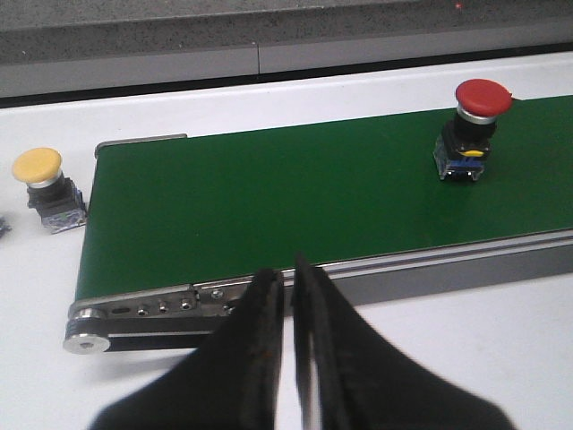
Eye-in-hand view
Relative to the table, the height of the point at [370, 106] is zero centimetres.
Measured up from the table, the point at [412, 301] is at zero centimetres.
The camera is thirty-three centimetres above the table.
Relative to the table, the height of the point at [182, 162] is seven centimetres.
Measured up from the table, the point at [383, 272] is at five centimetres.
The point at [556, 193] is seven centimetres above the table.
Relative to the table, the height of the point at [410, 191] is seven centimetres.
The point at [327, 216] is seven centimetres above the table.
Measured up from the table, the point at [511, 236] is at seven centimetres.
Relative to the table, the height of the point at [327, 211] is seven centimetres.
